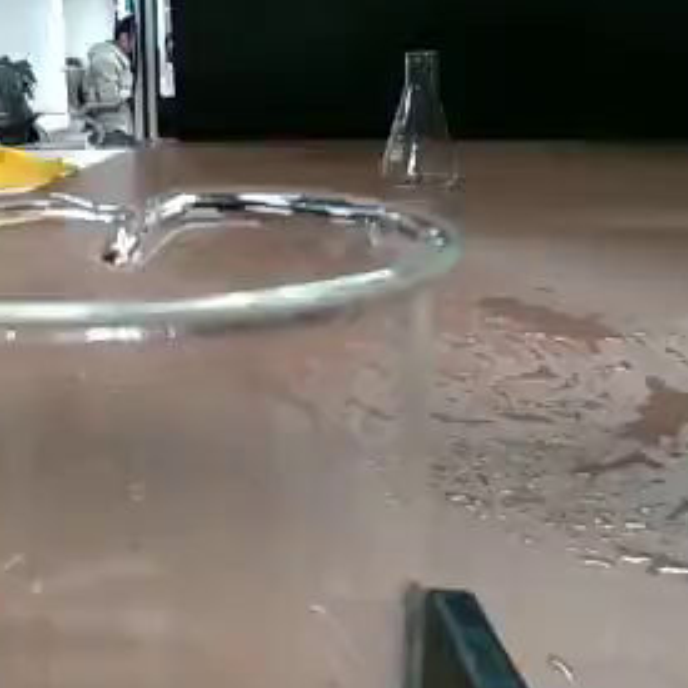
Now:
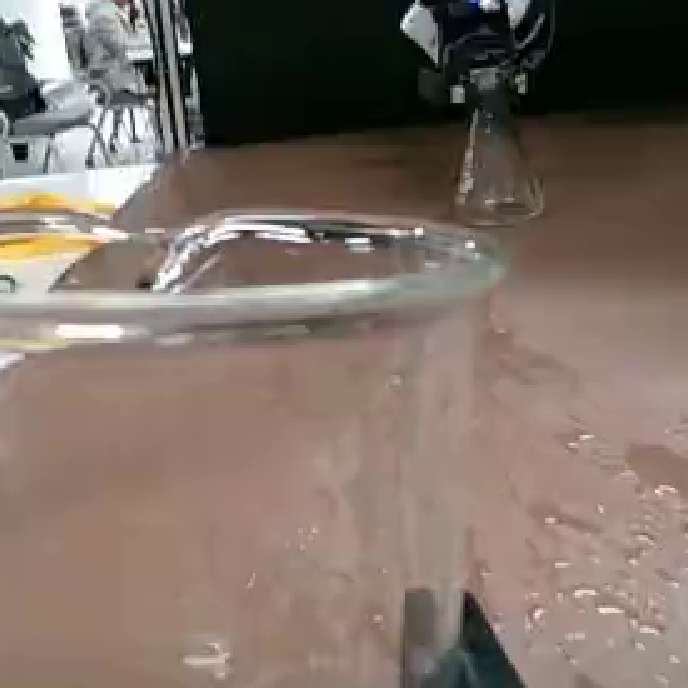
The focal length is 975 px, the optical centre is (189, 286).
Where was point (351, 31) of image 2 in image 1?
[322, 44]
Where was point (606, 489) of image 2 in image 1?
[453, 317]
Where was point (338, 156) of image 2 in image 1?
[296, 152]
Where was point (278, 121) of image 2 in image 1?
[246, 124]
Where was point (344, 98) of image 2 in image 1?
[310, 108]
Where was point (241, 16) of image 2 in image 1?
[220, 20]
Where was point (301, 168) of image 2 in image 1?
[259, 157]
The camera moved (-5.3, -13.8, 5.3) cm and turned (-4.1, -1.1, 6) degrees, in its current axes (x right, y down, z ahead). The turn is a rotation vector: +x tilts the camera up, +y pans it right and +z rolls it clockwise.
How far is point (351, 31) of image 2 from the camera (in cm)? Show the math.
Same point in image 1: (322, 44)
Lens distortion: small
Corrected for the turn = (322, 44) rotated by (4.1, 1.1, -6) degrees = (314, -46)
Shift in y = -46 - 31 = -77 px
Pixels from centre = -46 - 286 = -332 px
Depth = (focal length * move down - pixels from centre * move ahead) / shift = (975 * (-13.8) - (-332) * 5.3) / (-77) = (-13455 - (-1759.6)) / (-77) = -11695.4 / (-77) = 151.9 cm
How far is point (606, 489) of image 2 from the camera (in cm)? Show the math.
Same point in image 1: (453, 317)
Lens distortion: small
Corrected for the turn = (453, 317) rotated by (4.1, 1.1, -6) degrees = (472, 218)
Shift in y = 218 - 489 = -271 px
Pixels from centre = 218 - 286 = -68 px
Depth = (focal length * move down - pixels from centre * move ahead) / shift = (975 * (-13.8) - (-68) * 5.3) / (-271) = (-13455 - (-360.4)) / (-271) = -13094.6 / (-271) = 48.3 cm
